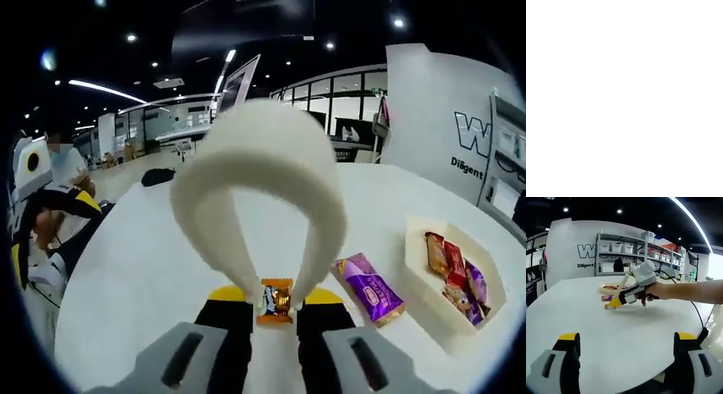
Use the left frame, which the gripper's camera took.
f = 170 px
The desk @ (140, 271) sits 138 millimeters from the camera.
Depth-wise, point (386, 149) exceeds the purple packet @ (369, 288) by 1826 millimeters.
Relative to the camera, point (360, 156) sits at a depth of 2000 millimeters.
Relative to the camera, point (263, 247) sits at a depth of 194 millimeters.
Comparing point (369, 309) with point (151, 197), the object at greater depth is point (151, 197).
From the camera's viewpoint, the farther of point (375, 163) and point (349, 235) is point (375, 163).
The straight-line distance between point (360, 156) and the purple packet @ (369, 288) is 2288 millimeters.
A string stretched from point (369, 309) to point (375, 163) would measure 2539 millimeters.
